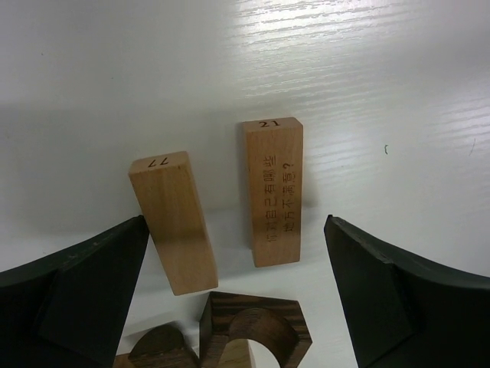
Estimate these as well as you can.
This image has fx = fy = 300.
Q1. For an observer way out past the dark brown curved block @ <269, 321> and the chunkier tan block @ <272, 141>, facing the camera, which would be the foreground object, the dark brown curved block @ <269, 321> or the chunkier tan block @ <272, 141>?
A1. The dark brown curved block.

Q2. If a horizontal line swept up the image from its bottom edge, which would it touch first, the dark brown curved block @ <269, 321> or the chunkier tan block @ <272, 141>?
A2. The dark brown curved block.

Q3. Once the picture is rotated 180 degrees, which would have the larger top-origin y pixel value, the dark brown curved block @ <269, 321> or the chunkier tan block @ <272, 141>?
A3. The chunkier tan block.

